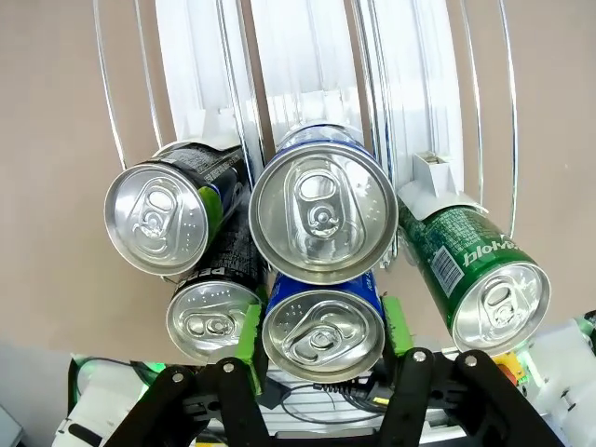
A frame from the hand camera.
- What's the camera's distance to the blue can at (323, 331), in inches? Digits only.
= 4.9
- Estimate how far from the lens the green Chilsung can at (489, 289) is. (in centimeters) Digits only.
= 12.1
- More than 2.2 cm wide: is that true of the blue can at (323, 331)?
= Yes.
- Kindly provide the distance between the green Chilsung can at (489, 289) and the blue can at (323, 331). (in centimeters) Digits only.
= 7.0
